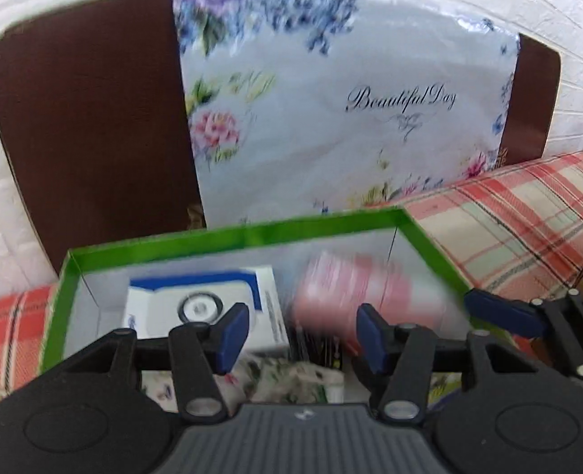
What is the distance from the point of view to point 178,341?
8.8 centimetres

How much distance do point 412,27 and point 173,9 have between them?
23.7 cm

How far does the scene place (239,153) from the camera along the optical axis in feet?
0.95

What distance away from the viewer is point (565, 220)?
373 millimetres

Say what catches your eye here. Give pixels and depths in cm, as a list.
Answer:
- green box (239, 237): 24.7 cm
- brown headboard (95, 122): 22.4 cm
- floral bag (347, 122): 32.3 cm

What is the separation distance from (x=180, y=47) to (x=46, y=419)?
24.9 centimetres

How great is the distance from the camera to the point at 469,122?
40.0cm

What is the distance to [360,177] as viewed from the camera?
375mm

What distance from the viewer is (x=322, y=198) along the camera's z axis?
1.207 feet

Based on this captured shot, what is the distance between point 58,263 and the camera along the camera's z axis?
277 mm

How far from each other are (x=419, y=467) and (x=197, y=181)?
281 millimetres

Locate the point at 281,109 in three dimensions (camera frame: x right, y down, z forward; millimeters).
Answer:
(-9, -113, 284)

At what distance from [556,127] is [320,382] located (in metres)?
0.76

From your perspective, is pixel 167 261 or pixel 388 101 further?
pixel 388 101

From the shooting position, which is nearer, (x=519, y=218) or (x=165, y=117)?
(x=165, y=117)

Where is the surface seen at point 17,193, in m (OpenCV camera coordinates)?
(-0.256, -0.039, 0.234)

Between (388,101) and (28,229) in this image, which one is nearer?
(28,229)

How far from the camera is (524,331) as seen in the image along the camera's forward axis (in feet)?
0.47
